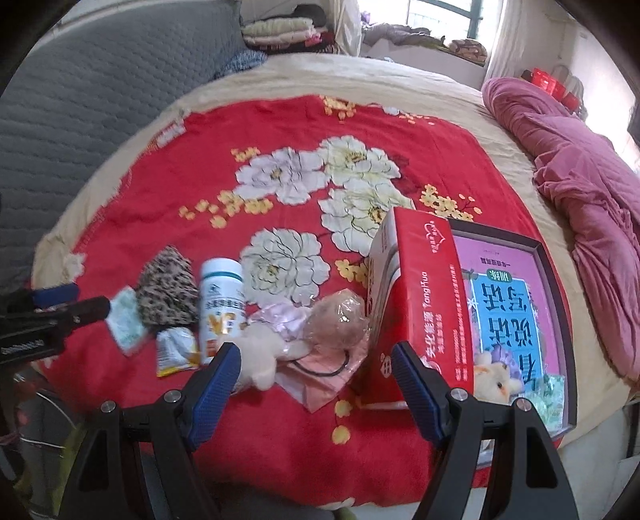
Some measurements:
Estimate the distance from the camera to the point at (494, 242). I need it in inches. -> 11.9 inches.
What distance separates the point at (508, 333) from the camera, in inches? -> 9.4 inches.
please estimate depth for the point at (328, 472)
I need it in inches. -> 6.7 inches.
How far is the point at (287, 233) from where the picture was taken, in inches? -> 12.0 inches.
